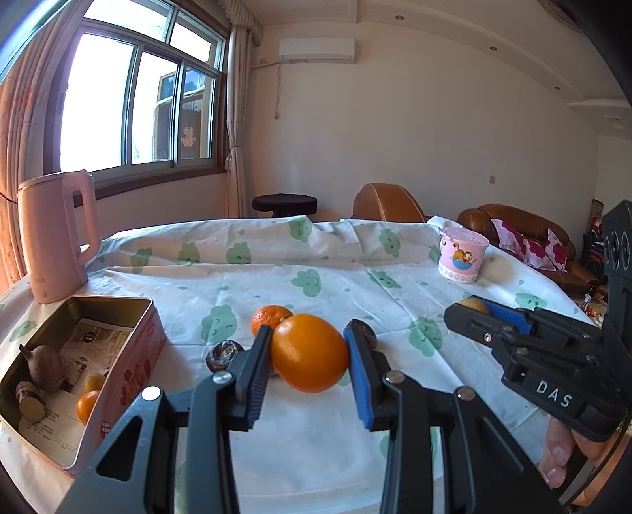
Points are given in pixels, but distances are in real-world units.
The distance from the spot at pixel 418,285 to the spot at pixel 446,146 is two hundred forty-nine centimetres.
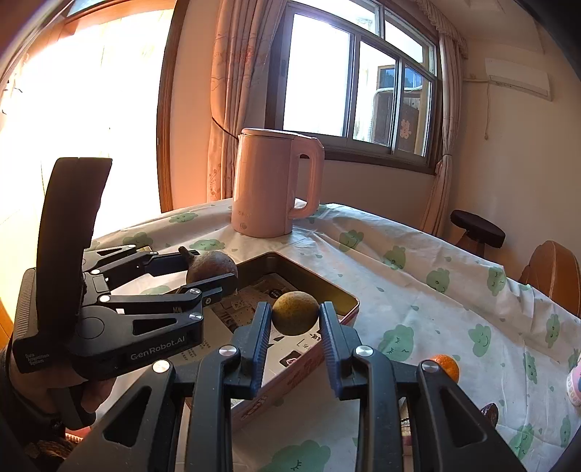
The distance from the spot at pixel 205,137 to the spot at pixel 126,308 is one hundred two centimetres.
